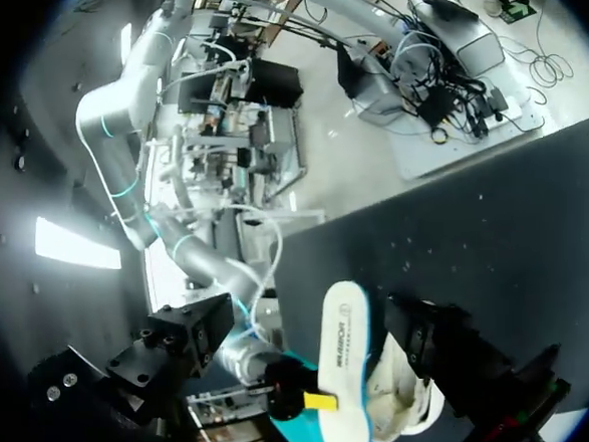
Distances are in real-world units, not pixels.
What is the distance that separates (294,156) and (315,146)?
25.5cm

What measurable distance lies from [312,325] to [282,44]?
3292 mm

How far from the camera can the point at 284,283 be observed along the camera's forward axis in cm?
67.6

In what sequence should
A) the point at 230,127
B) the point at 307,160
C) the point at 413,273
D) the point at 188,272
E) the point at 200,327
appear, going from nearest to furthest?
the point at 200,327
the point at 413,273
the point at 188,272
the point at 307,160
the point at 230,127

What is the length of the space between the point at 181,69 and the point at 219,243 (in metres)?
4.73

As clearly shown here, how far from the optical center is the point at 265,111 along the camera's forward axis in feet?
6.37

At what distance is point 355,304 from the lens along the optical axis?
0.602 feet

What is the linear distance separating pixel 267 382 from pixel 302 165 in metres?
1.85

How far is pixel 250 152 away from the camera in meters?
2.36

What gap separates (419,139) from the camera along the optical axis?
820 millimetres

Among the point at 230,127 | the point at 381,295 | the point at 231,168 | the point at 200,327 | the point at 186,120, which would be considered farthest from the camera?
the point at 186,120

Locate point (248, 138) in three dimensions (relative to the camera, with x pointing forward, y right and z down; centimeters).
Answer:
(200.9, -47.6, -83.8)

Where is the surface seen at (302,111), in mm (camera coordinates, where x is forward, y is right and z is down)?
(1902, 66, -1086)

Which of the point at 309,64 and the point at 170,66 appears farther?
the point at 170,66

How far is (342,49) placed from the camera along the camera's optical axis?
71.9cm

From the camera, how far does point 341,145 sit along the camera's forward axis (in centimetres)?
144.7

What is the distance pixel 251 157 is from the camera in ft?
7.69

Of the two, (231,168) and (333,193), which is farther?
(231,168)

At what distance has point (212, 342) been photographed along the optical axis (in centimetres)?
7.4

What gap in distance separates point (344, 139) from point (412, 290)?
1349 mm

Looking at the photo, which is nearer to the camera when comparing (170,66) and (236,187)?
(236,187)

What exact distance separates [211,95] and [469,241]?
7.528 feet

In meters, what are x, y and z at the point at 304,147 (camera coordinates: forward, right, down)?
(1.899, 0.088, -0.688)
